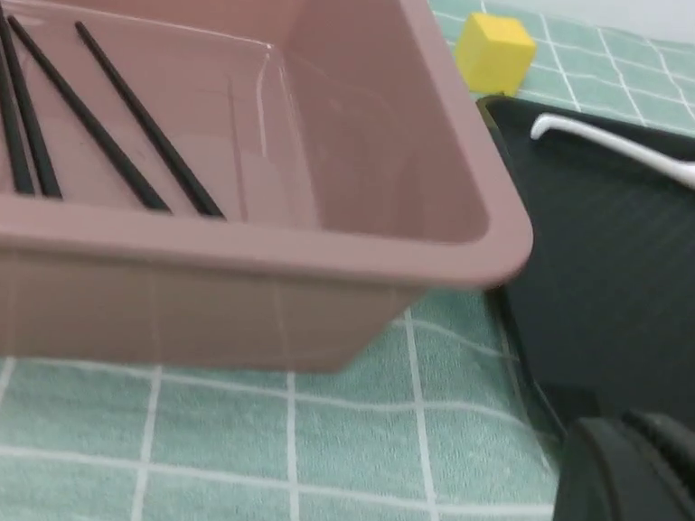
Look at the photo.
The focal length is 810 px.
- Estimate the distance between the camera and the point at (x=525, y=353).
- ~0.297 m
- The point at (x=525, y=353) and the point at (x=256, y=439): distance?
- ~0.102 m
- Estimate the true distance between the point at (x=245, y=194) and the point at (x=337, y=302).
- ~0.128 m
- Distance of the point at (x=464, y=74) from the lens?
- ~0.501 m
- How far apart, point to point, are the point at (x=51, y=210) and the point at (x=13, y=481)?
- ~0.087 m
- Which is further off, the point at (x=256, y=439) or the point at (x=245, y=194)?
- the point at (x=245, y=194)
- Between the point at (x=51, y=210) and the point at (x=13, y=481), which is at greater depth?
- the point at (x=13, y=481)
